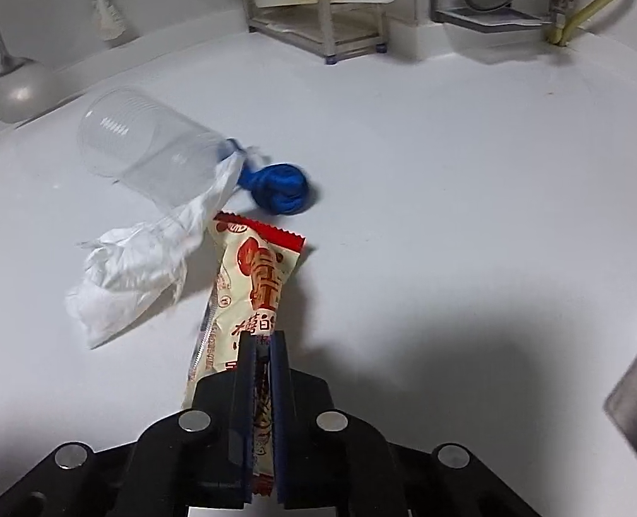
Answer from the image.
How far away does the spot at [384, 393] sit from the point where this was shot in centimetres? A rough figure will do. From where the picture was taken, the spot at [384, 393] is about 15 centimetres away.
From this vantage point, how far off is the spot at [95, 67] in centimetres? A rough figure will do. The camera is separated from the spot at [95, 67] by 42 centimetres.
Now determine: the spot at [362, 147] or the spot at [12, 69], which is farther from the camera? In this photo, of the spot at [362, 147] and the spot at [12, 69], the more distant one is the spot at [12, 69].
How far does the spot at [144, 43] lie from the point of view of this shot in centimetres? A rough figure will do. The camera is separated from the spot at [144, 43] by 44 centimetres.
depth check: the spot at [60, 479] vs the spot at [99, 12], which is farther Depth comparison of the spot at [60, 479] and the spot at [99, 12]: the farther is the spot at [99, 12].
